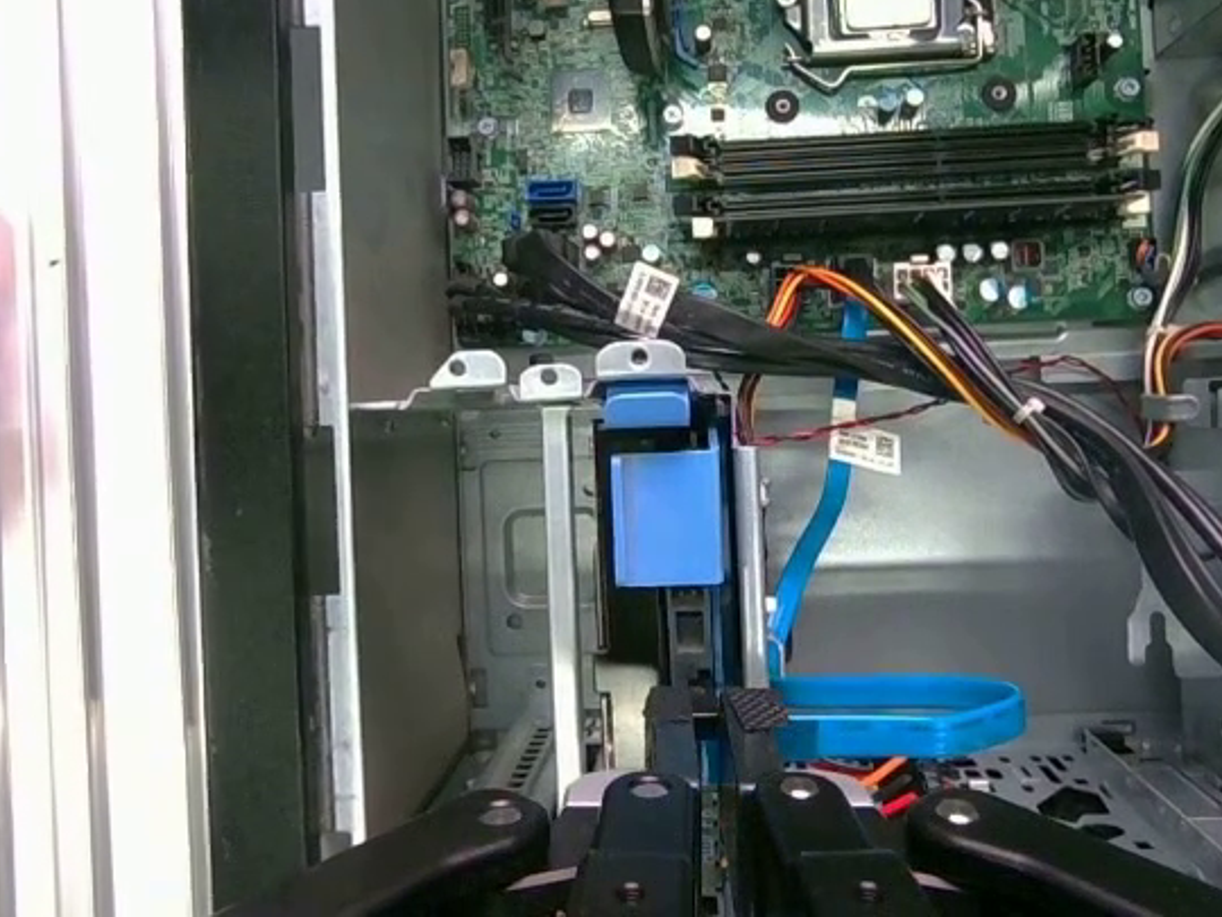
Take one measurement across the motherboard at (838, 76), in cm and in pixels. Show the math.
Actual span ≈ 24.4 cm
Endpoints: (449, 76), (1143, 76)
Apparent span = 1143 - 449 = 694 px
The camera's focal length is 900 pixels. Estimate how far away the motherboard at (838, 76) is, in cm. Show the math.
Distance from the camera = focal length · actual span / apparent span = 900 · 24.4 / 694 = 31.6 cm
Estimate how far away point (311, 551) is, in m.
0.168
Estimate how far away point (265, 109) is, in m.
0.165
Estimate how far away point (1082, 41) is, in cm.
30.3
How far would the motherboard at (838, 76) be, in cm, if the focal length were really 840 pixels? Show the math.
Distance from the camera = focal length · actual span / apparent span = 840 · 24.4 / 694 = 29.5 cm
